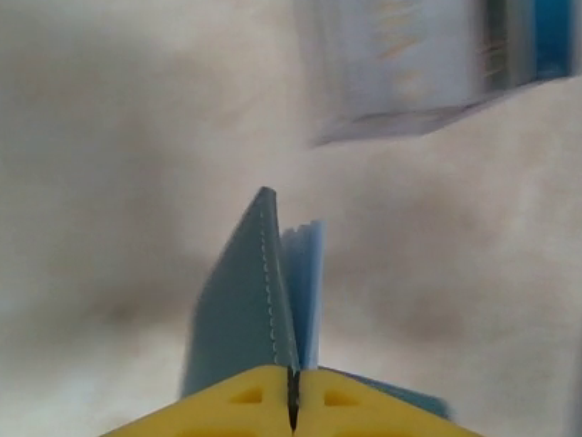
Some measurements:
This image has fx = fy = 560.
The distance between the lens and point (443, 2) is 214 millimetres.
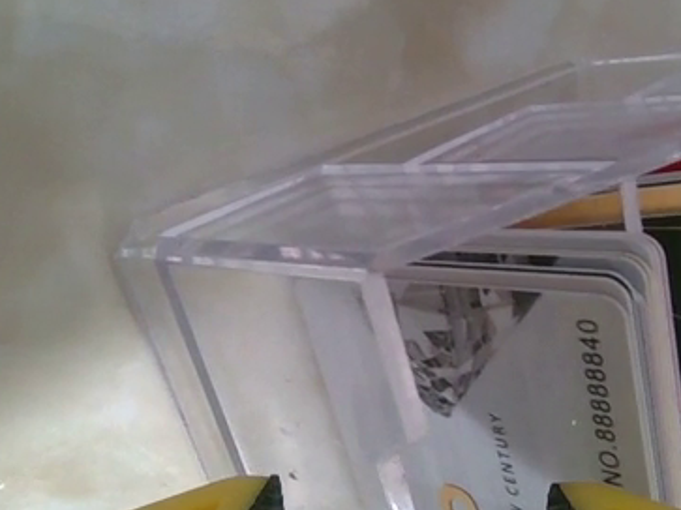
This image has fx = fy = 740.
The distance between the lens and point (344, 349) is 124 millimetres.
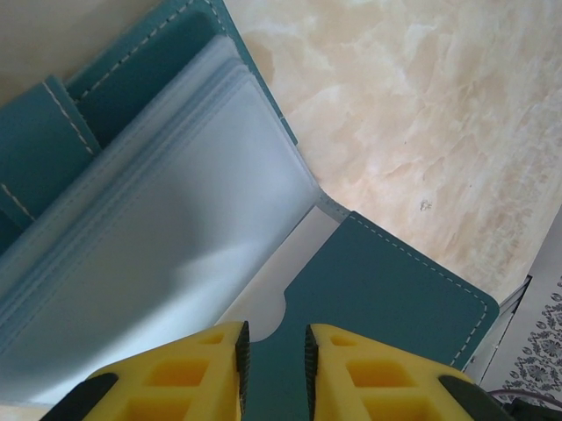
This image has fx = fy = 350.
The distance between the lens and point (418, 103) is 167 millimetres.
